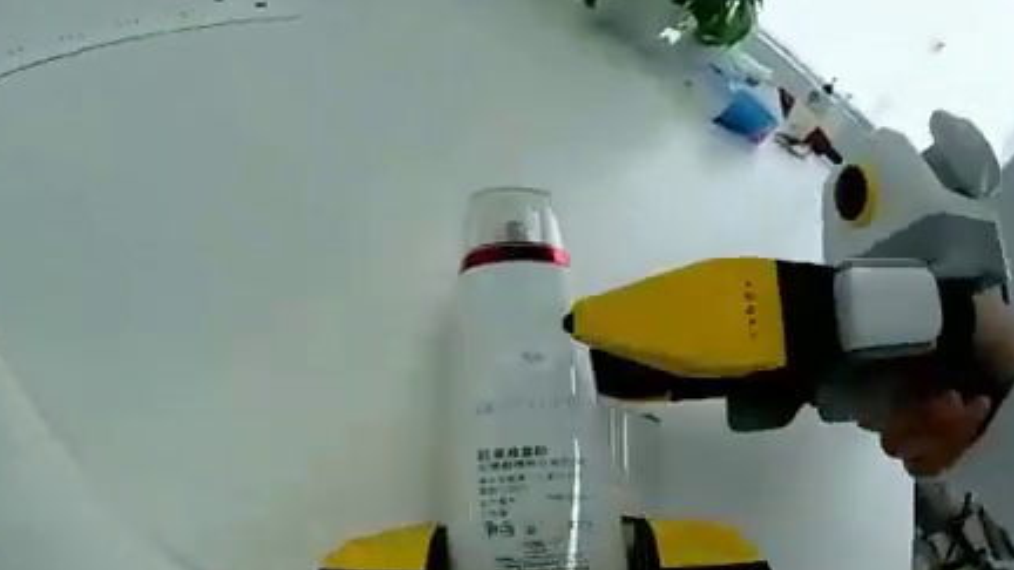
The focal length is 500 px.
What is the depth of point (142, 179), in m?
0.146
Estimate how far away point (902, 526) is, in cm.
25.5
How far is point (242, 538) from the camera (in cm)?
10.2
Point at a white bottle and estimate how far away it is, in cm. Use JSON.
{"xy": [536, 519], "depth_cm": 9.1}
